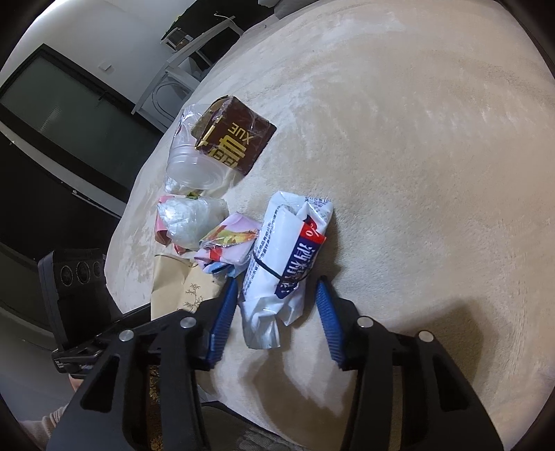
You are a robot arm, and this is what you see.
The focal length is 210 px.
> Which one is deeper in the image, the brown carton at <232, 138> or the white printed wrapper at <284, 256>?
the brown carton
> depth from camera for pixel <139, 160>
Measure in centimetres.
about 127.6 centimetres
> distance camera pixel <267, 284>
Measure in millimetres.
about 101 millimetres
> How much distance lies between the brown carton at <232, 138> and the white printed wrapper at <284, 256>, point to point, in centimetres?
about 11.2 centimetres
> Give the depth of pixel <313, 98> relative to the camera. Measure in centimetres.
about 16.6 centimetres
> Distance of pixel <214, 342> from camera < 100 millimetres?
yes
